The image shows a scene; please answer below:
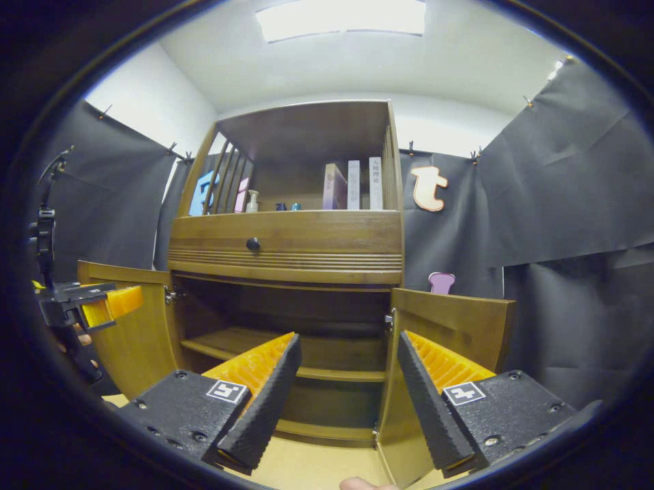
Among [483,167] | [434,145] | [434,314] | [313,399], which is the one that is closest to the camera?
[434,314]

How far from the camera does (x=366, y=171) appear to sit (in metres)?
0.727

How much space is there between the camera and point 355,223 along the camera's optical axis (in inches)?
15.69

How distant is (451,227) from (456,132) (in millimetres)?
954

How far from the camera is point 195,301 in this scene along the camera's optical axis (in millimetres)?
540

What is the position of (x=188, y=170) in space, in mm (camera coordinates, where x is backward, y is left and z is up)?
(-1124, 894, 527)

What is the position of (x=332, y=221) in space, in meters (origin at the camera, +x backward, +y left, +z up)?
(-0.406, -0.010, 0.049)

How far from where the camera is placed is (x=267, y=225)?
424mm

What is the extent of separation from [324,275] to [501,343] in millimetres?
307

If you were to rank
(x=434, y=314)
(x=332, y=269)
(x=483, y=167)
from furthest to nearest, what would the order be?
1. (x=483, y=167)
2. (x=332, y=269)
3. (x=434, y=314)

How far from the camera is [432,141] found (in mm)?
1142

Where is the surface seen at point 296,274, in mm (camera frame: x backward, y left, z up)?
(-386, 56, -60)

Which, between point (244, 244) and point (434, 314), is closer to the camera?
point (434, 314)

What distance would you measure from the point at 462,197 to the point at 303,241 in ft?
3.155

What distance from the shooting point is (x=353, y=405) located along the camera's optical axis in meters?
0.537

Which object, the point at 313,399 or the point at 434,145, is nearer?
the point at 313,399

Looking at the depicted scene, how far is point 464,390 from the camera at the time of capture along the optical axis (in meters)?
0.056

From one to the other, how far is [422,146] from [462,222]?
0.616 meters

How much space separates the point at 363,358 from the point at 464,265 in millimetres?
709

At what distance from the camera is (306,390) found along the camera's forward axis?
62.7 centimetres

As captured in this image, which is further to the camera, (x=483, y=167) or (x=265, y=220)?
(x=483, y=167)

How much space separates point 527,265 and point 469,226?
0.421m

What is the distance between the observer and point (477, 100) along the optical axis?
1288 millimetres
